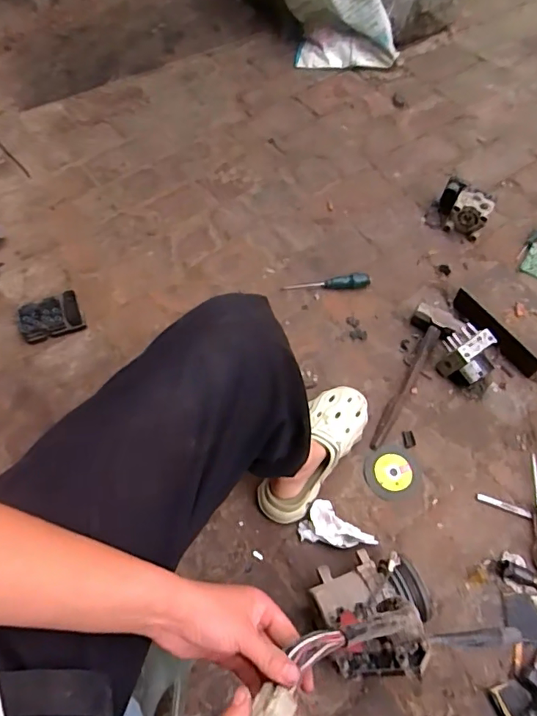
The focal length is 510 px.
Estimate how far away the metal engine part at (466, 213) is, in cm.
116.7
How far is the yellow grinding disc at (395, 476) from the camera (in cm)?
91.7
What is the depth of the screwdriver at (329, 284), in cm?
111.1
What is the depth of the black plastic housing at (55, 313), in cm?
104.8
